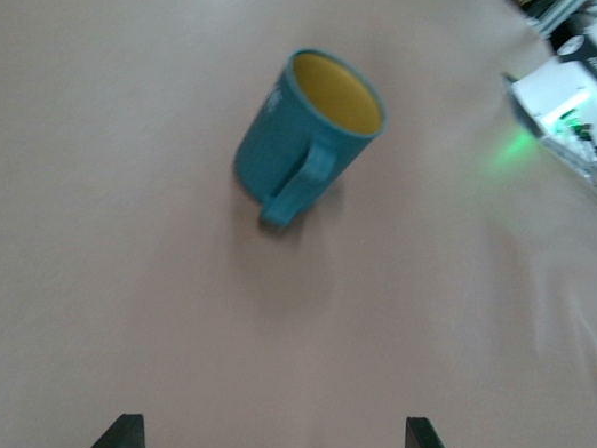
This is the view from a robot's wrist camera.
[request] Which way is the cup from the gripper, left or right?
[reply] right
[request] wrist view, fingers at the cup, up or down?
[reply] up
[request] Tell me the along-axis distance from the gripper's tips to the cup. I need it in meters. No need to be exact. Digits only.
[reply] 0.13
